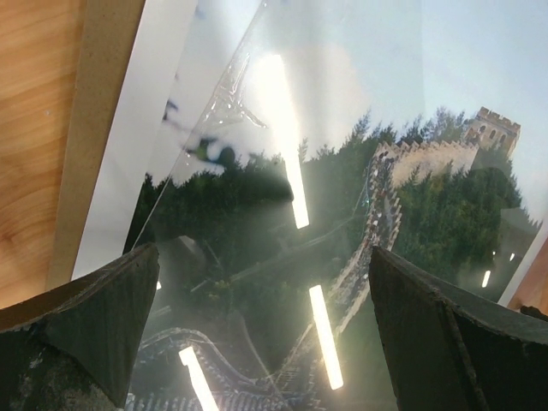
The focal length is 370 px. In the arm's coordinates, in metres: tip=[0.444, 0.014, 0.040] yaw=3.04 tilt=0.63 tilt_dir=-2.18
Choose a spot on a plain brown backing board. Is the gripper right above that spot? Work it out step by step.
Plain brown backing board: at (96, 117)
Going straight down, the gripper lands at: (244, 229)
Offset right in the image ≈ -0.057 m
Offset up in the image ≈ 0.053 m
Image right, in the arm's axes = (cos(yaw), sin(yaw)) = (cos(3.04), sin(3.04)) = (-0.995, 0.101)
Image up, in the arm's axes = (-sin(yaw), cos(yaw)) = (-0.101, -0.995)
Move = offset right × image right + offset up × image up = -0.057 × (-0.995, 0.101) + 0.053 × (-0.101, -0.995) = (0.051, -0.058) m
Target = tip + move = (0.444, 0.014) + (0.051, -0.058) = (0.495, -0.044) m
Distance to move = √(0.051² + (-0.058)²) = 0.077 m
Lined up (within 0.02 m)? 0.077 ≥ 0.02, so no
